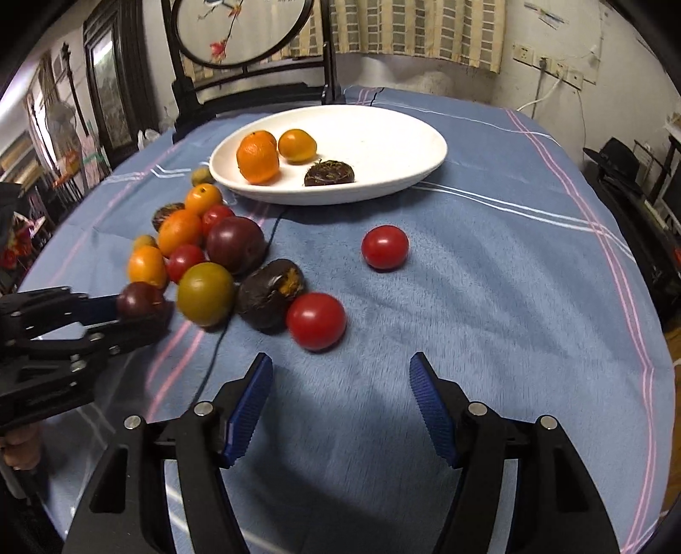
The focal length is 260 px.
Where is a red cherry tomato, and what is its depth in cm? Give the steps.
Position in the image: (315, 318)
Edges: (303, 294), (329, 346)
Size in the image = √((329 - 303)² + (346 - 294)²) = 58 px
Physical size ≈ 2.8 cm
Depth = focal length × physical size / size in the image = 260 × 2.8 / 58 = 12.6 cm
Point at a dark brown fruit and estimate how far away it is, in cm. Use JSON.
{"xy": [266, 295], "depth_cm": 12.8}
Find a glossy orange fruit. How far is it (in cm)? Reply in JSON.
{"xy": [181, 227], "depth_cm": 17.2}
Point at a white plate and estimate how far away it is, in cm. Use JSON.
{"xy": [388, 148], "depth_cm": 27.1}
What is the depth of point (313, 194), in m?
0.17
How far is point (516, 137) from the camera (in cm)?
32.7
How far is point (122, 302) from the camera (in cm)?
12.4
